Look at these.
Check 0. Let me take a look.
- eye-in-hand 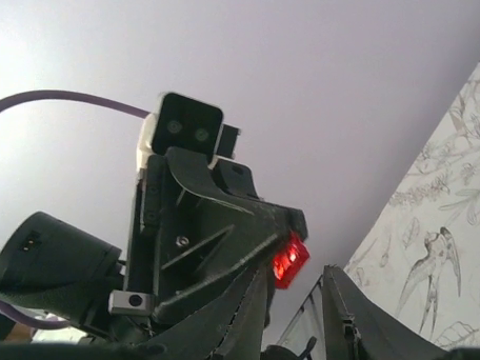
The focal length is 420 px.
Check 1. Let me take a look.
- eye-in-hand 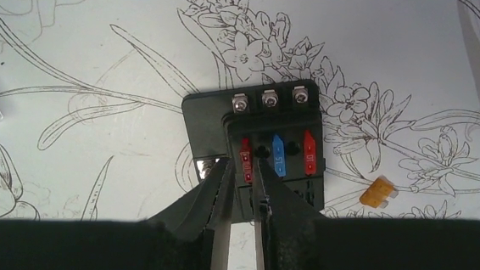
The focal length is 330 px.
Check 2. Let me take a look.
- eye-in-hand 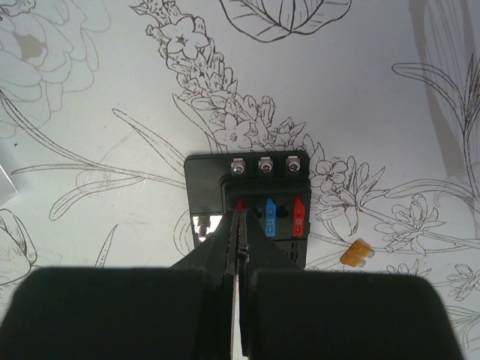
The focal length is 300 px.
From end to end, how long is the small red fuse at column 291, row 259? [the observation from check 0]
0.6 inches

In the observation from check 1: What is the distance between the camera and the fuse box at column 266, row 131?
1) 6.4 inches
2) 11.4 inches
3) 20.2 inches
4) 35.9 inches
1

